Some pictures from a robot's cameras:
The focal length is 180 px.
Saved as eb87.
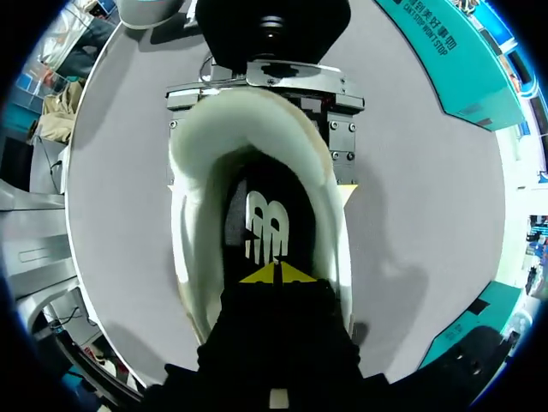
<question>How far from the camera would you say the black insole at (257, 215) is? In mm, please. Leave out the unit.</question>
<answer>112</answer>
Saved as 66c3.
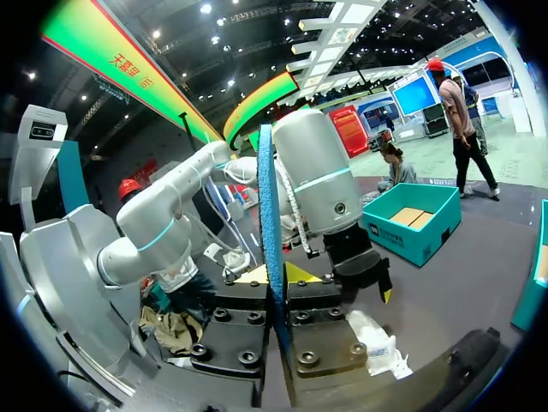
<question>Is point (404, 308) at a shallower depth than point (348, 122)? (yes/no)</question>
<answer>yes</answer>
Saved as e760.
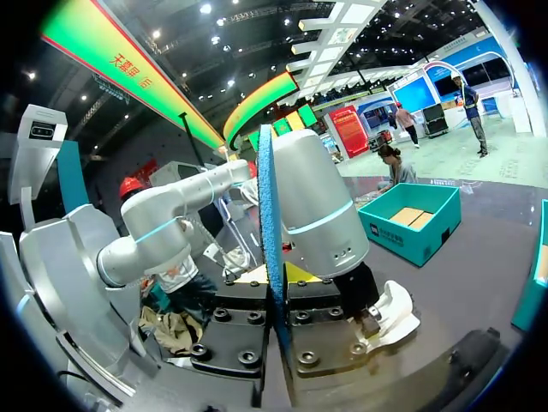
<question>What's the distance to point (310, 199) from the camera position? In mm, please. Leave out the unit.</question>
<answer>201</answer>
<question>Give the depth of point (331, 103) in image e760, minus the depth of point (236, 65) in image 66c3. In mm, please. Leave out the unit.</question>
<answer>2197</answer>
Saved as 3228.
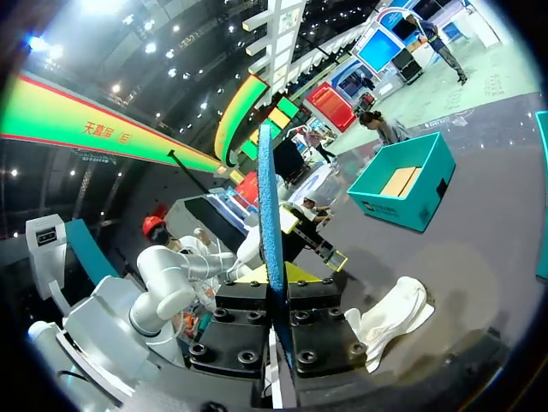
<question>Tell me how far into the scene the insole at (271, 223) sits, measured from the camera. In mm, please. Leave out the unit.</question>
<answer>95</answer>
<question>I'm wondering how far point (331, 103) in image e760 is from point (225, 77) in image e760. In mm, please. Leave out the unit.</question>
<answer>4957</answer>
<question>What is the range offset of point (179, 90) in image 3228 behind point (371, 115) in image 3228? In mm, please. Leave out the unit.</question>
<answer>3166</answer>
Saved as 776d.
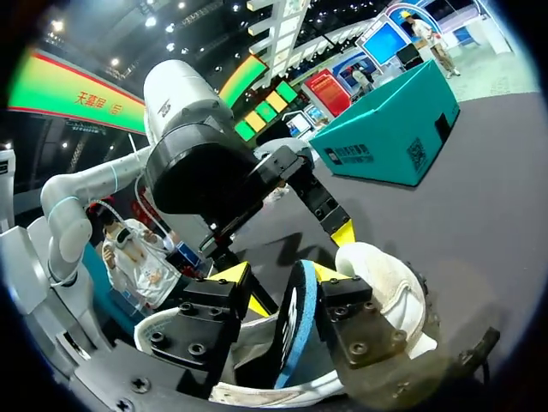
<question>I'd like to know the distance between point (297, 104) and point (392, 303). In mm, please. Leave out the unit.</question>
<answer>8137</answer>
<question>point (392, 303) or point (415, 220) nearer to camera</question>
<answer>point (392, 303)</answer>
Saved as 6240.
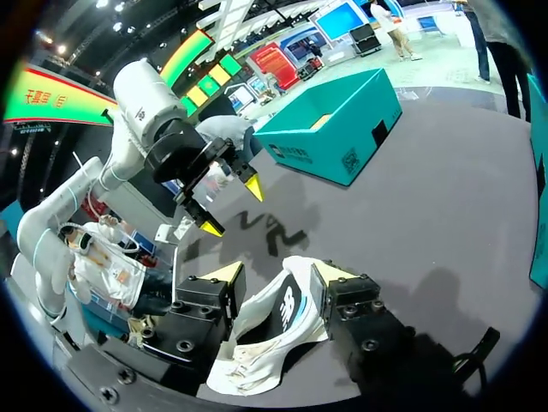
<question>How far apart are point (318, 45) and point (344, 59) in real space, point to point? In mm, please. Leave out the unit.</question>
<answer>1641</answer>
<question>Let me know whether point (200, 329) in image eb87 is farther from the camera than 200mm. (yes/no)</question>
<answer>no</answer>
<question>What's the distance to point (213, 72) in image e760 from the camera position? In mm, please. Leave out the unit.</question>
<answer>5225</answer>
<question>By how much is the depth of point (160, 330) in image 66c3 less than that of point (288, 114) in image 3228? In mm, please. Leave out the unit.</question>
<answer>6644</answer>
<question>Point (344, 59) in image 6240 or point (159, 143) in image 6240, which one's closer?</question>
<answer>point (159, 143) in image 6240</answer>
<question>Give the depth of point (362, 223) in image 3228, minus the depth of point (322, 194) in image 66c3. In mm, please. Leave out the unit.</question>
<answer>473</answer>
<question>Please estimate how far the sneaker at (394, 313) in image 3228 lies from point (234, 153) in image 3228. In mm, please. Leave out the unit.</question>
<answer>8485</answer>
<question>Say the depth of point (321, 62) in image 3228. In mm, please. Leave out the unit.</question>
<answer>7163</answer>
